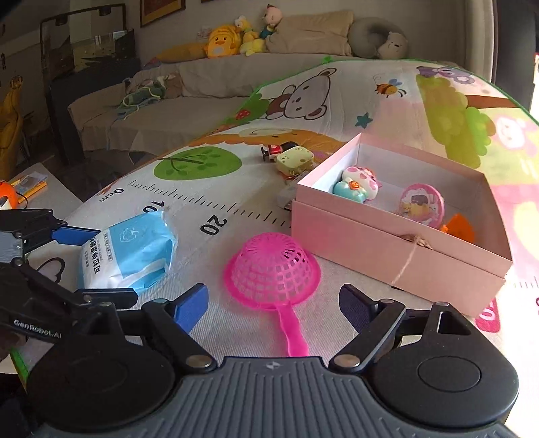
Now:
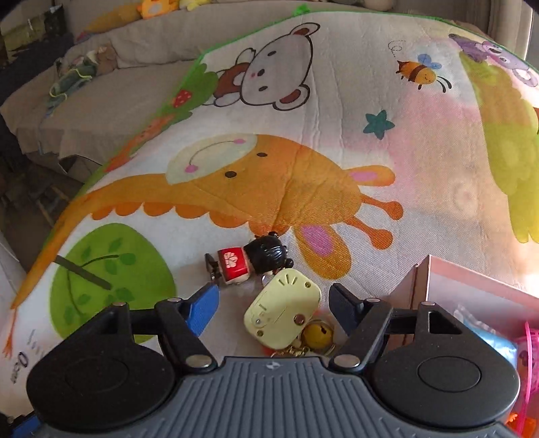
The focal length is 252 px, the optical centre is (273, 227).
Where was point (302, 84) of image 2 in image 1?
[322, 105]
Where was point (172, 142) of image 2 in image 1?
[240, 127]
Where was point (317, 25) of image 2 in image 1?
[335, 69]
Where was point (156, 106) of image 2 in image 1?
[221, 119]
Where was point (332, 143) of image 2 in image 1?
[336, 132]
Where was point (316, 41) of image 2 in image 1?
[333, 79]
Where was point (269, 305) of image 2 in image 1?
[289, 154]
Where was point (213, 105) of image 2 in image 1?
[265, 118]
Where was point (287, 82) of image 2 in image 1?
[314, 104]
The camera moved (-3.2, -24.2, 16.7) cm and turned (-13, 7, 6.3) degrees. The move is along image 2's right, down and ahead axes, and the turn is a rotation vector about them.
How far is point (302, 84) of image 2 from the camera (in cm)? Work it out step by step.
Same point in image 1: (322, 105)
Lens distortion: too large to triangulate
Depth ≈ 39.1 cm
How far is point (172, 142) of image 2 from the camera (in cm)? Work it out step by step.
Same point in image 1: (240, 127)
Lens distortion: too large to triangulate
Depth ≈ 36.5 cm
